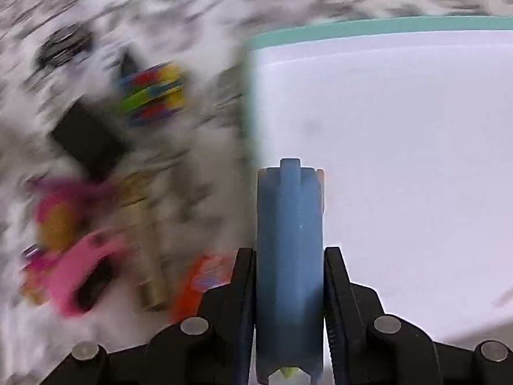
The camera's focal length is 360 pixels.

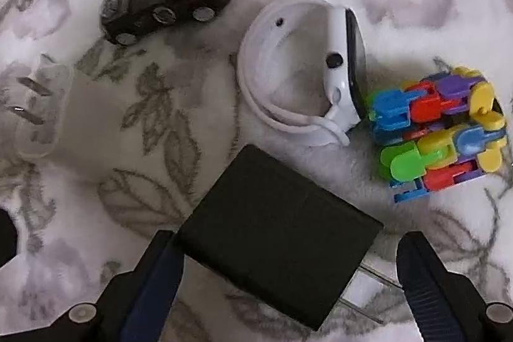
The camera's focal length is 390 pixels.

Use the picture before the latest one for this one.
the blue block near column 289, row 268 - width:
0.7 in
